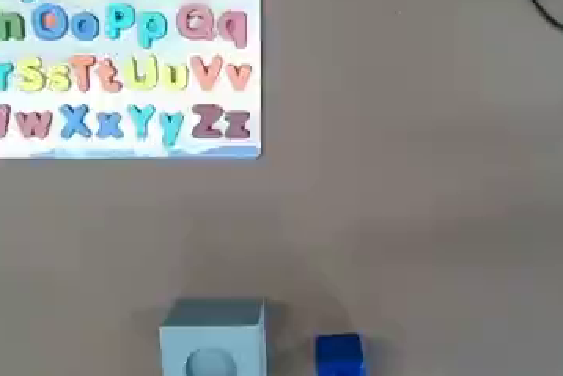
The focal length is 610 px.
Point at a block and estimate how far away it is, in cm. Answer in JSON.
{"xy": [213, 343], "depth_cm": 55.5}
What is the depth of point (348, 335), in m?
0.621
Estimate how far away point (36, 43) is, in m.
0.581
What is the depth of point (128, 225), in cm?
61.3
